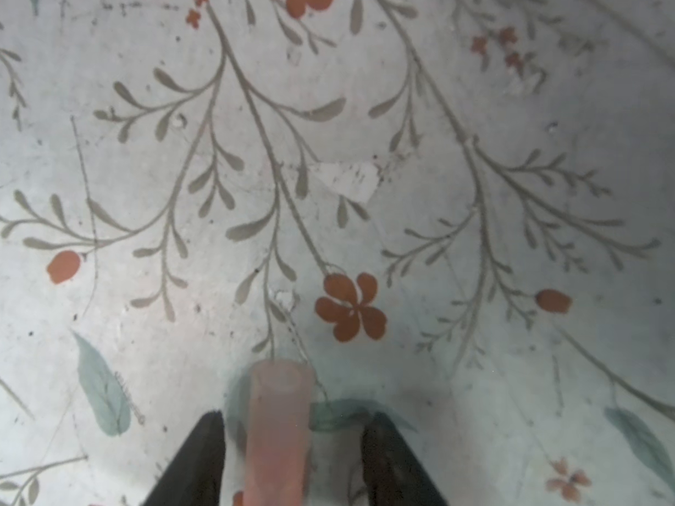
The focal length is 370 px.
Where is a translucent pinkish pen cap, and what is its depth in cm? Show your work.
Pixel: (276, 487)
Endpoints: (246, 444), (307, 449)
Apparent size = sqrt((307 - 246)^2 + (449 - 444)^2) = 61 px
Real size: about 1.6 cm
Distance = focal length * real size / apparent size = 370 * 1.6 / 61 = 9.7 cm
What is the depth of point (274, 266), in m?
0.095
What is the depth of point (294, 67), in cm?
8.8
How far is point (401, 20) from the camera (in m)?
0.085
